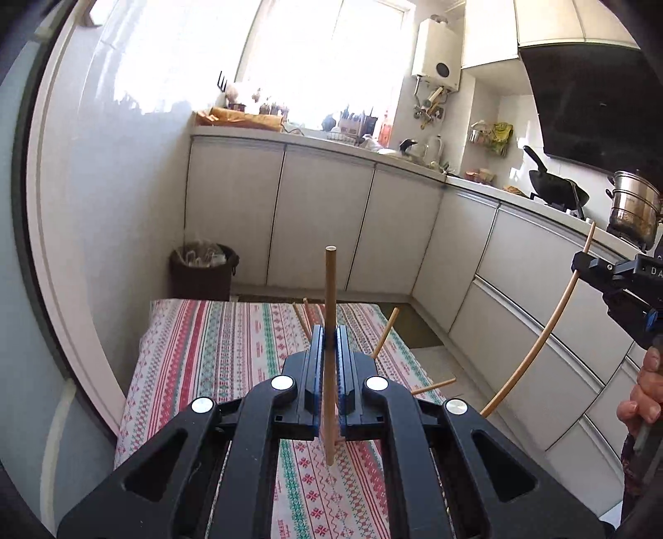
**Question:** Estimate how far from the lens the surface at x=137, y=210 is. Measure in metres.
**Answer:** I'd say 0.513 m.

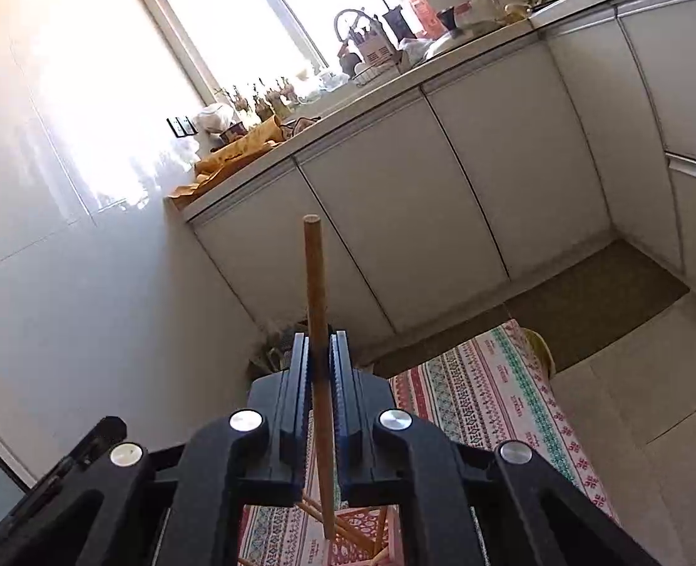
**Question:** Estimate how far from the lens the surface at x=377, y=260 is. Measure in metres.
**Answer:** I'd say 1.134 m.

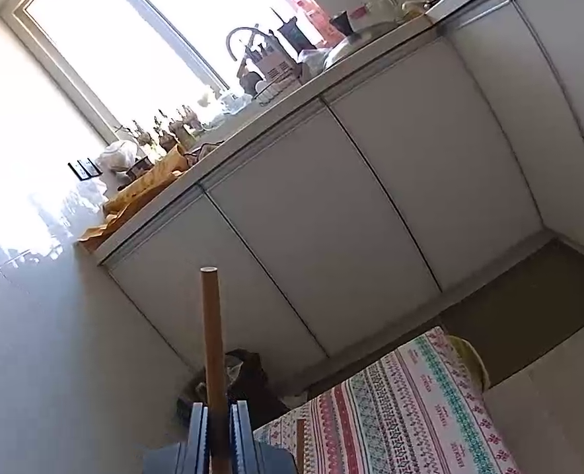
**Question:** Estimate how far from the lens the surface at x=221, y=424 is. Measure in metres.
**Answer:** I'd say 0.103 m.

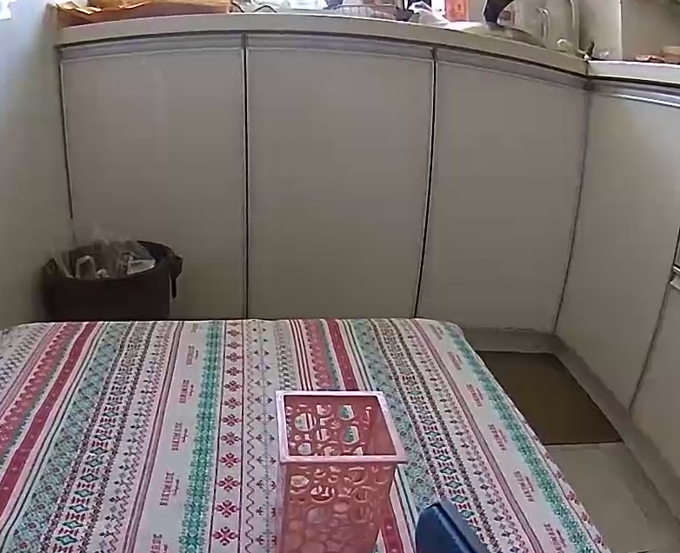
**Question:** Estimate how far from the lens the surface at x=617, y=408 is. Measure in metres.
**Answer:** I'd say 1.065 m.

